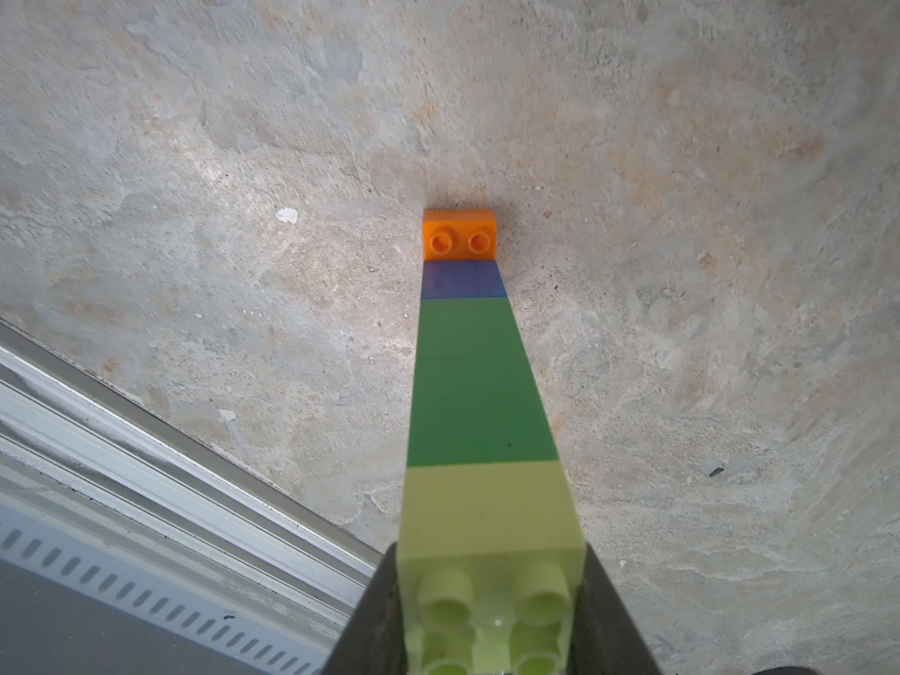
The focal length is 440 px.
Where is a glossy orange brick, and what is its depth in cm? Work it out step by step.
Pixel: (459, 233)
Endpoints: (423, 235), (496, 234)
Size in the image = √((496 − 423)² + (235 − 234)²) = 73 px
Actual size ≈ 3.1 cm
Distance from the camera = focal length × actual size ÷ size in the image = 440 × 3.1 ÷ 73 = 18.7 cm
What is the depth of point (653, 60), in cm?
18.5
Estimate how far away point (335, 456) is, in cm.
25.4
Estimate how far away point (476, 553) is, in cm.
7.2
